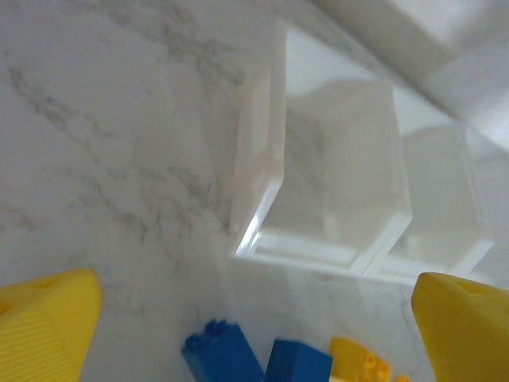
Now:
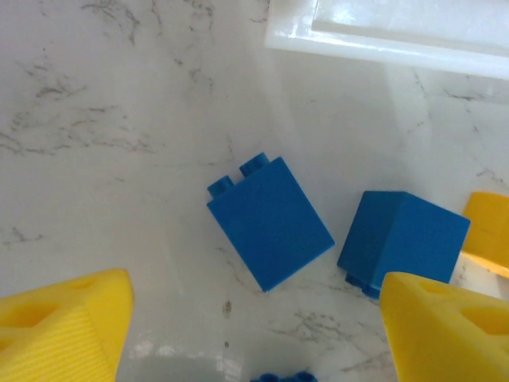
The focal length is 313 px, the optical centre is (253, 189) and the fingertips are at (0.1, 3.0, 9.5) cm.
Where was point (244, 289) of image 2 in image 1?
out of view
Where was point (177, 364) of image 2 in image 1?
out of view
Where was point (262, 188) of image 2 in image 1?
[227, 344]
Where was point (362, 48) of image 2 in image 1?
[276, 261]
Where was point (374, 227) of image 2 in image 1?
[284, 363]
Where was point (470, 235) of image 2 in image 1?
[334, 365]
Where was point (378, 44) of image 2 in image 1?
[283, 259]
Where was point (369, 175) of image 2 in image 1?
[277, 327]
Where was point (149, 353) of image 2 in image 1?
out of view
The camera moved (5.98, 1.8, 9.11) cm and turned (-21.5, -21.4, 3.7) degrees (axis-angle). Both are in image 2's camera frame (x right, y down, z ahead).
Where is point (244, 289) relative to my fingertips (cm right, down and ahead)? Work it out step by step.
Match in image 1: out of view, so can't triangulate
Depth by eye ≈ 14.1 cm
Right of the camera = (x − centre x) × depth / focal length = (244 − 253) × 14.1 / 313 = -0.4 cm
Down from the camera = (y − centre y) × depth / focal length = (289 − 189) × 14.1 / 313 = 4.5 cm
Offset = (right, down, depth) − fingertips = (-0.4, 4.5, 14.1) − (0.1, 3.0, 9.5) = (-0.5, 1.5, 4.6) cm
Between the fingers? no
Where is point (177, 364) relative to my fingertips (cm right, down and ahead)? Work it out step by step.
Match in image 1: out of view, so can't triangulate
Depth by eye ≈ 13.7 cm
Right of the camera = (x − centre x) × depth / focal length = (177 − 253) × 13.7 / 313 = -3.3 cm
Down from the camera = (y − centre y) × depth / focal length = (364 − 189) × 13.7 / 313 = 7.7 cm
Offset = (right, down, depth) − fingertips = (-3.3, 7.7, 13.7) − (0.1, 3.0, 9.5) = (-3.4, 4.7, 4.2) cm
Between the fingers? no
